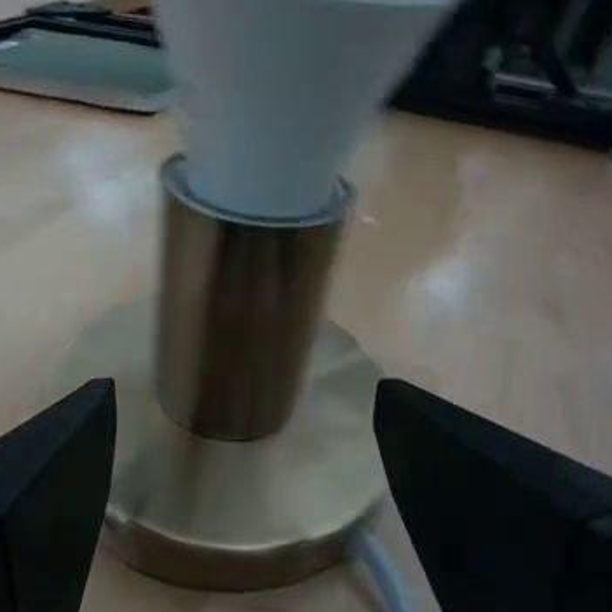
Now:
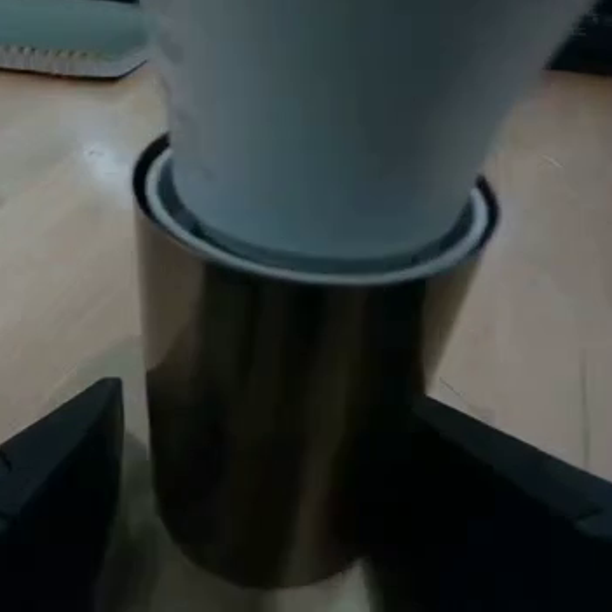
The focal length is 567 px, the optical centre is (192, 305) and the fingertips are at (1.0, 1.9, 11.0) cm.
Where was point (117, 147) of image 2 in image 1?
[149, 171]
